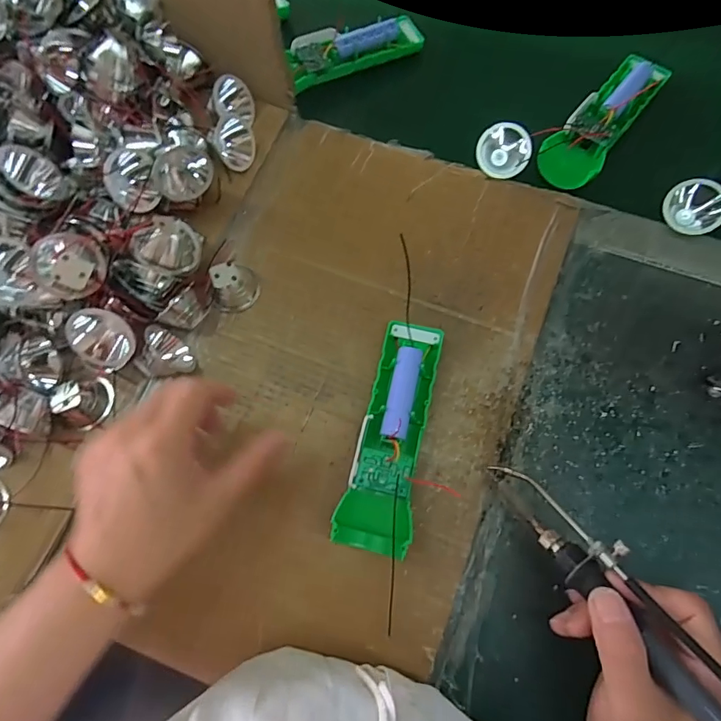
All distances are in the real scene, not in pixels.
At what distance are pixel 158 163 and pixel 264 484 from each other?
0.789 feet

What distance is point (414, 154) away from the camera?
389mm

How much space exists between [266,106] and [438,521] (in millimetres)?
378

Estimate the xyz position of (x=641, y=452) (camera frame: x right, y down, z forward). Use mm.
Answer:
(199, 65, 323)

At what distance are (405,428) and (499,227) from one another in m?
0.183

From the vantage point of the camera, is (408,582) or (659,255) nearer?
(408,582)

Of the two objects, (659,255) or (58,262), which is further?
(659,255)

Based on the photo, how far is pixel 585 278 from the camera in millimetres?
357

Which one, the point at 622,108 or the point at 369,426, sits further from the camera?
the point at 622,108

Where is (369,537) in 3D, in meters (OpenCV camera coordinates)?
(0.006, 0.116, 0.297)

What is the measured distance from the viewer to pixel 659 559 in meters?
0.301

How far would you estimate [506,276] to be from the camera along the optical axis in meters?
0.357

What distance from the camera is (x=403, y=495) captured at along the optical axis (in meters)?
0.297

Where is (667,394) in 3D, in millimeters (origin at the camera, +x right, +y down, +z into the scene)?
(221, 24, 328)

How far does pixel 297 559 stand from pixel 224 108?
0.371 meters

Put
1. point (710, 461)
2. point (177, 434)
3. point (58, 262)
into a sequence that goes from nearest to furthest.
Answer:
point (177, 434)
point (58, 262)
point (710, 461)

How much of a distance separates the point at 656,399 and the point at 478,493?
146 millimetres

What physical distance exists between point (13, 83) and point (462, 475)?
1.373 feet

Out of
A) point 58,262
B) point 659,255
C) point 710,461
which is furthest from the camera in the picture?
point 659,255

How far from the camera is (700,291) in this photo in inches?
13.39

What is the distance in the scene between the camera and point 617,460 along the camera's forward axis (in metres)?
0.323

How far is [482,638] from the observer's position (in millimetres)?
301

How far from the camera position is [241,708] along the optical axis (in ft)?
0.726
